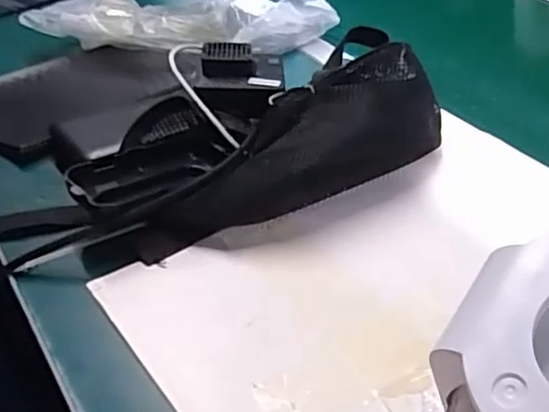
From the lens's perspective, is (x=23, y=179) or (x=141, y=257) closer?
(x=141, y=257)

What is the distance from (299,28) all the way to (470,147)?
0.920ft

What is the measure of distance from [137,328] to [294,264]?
10.2 cm

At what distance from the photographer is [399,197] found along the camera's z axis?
460mm

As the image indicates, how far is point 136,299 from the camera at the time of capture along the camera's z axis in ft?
1.277

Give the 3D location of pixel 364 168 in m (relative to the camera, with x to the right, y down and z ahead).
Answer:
(0.071, -0.029, 0.459)

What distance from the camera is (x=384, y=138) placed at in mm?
458

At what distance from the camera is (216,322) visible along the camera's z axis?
365 millimetres

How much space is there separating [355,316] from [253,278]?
0.073 meters

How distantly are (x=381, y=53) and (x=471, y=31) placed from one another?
0.685m

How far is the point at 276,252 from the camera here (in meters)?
0.418

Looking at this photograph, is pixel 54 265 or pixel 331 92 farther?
pixel 331 92

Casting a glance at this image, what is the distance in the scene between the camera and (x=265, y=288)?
0.387 m

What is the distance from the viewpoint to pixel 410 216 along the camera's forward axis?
17.52 inches

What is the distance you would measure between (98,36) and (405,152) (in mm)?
341

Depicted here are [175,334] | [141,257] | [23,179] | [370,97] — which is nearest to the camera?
[175,334]

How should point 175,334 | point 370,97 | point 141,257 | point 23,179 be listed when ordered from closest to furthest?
point 175,334, point 141,257, point 370,97, point 23,179

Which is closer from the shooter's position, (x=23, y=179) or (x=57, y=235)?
(x=57, y=235)

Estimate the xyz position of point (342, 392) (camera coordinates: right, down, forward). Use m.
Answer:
(0.037, 0.099, 0.318)

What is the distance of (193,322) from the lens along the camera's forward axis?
0.367m

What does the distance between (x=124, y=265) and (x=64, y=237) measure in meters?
0.051

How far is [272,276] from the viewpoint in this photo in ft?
1.306

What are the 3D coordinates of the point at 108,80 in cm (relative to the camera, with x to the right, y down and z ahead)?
(-15.3, -12.2, 63.5)
